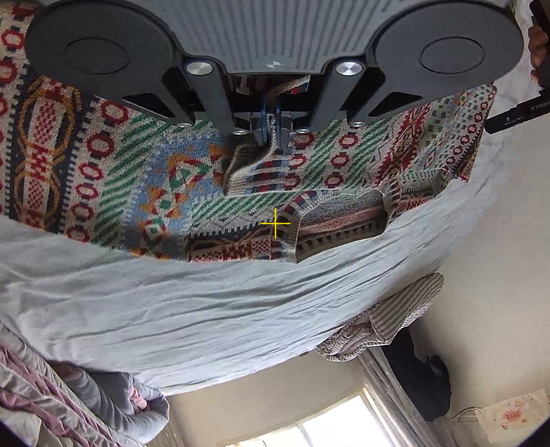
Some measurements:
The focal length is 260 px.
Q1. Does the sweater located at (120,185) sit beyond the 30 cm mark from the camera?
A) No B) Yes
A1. A

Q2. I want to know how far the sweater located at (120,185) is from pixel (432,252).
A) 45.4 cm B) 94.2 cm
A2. B

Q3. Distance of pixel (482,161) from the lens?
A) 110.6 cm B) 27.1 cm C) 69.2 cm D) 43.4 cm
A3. D

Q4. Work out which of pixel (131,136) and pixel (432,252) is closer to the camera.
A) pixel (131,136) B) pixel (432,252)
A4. A

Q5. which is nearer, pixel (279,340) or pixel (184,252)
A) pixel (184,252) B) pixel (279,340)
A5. A

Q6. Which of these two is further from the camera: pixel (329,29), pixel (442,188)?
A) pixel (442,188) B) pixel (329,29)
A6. A

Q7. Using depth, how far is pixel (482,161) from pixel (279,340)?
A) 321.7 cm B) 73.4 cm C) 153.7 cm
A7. B

